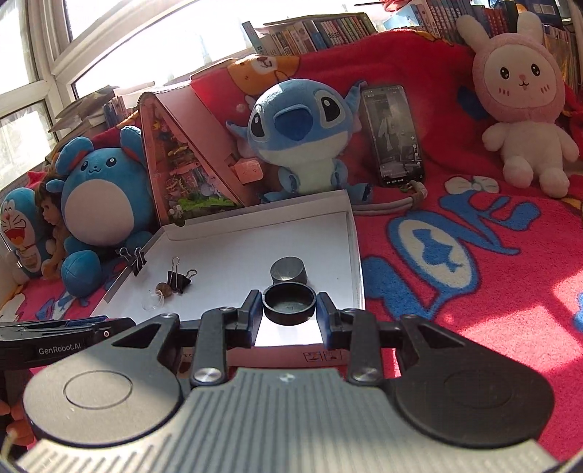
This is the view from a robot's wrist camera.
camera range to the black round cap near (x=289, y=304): 0.142 meters
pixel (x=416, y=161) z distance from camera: 0.382 meters
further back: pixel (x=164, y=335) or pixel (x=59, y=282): pixel (x=59, y=282)
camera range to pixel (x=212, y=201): 0.402 meters
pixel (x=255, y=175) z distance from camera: 0.396 meters
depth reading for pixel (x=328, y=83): 0.385 meters
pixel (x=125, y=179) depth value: 0.389 meters
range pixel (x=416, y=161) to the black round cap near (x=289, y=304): 0.346 meters
